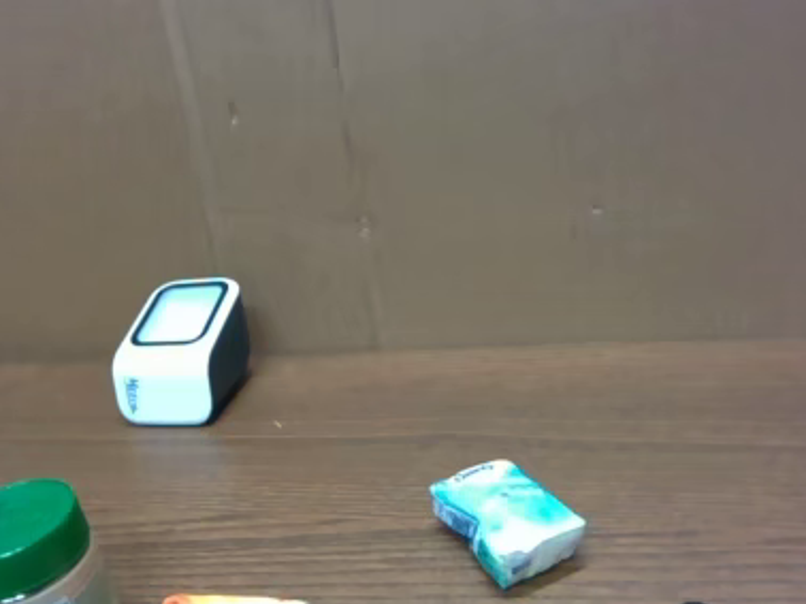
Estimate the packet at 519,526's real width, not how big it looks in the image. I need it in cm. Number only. 7.0
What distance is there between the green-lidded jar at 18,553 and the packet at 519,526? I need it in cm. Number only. 23.6
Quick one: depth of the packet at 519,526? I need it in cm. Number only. 34.6
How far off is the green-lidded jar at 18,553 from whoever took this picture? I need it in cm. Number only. 30.4
